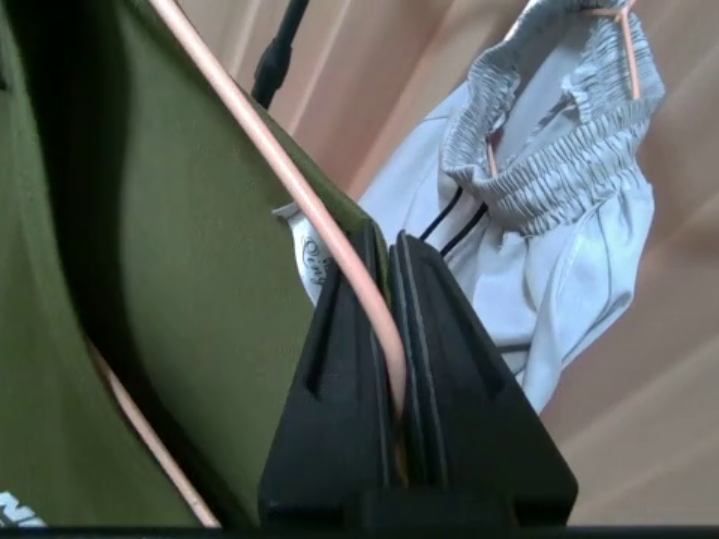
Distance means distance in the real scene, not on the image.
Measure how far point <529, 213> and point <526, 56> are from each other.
21.3 cm
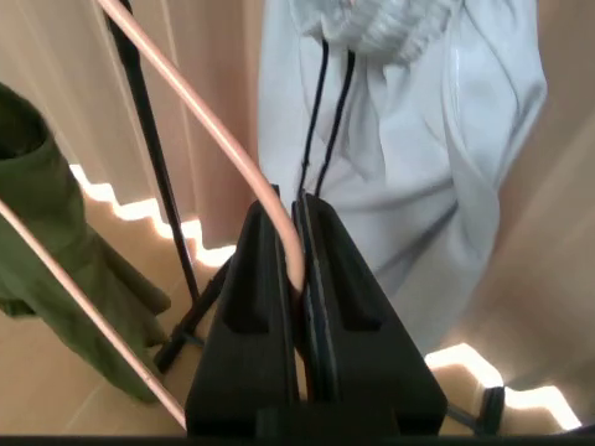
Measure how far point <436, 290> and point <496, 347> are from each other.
89.2 cm
